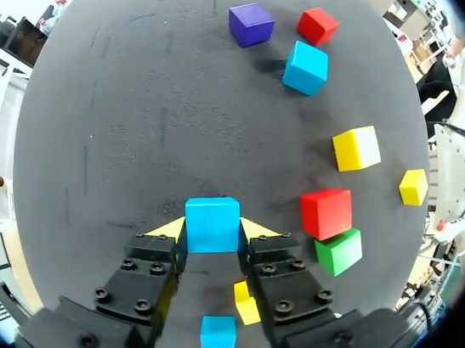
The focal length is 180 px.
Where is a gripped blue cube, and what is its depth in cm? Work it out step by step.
Pixel: (212, 225)
Opposite edges: (185, 225), (240, 225)
Span in the image = 240 - 185 = 55 px
Physical span ≈ 3.1 cm
Depth = focal length × physical span / span in the image = 180 × 3.1 / 55 = 10.1 cm
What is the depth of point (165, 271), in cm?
6.2
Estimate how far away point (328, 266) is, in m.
0.100
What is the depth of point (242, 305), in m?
0.092
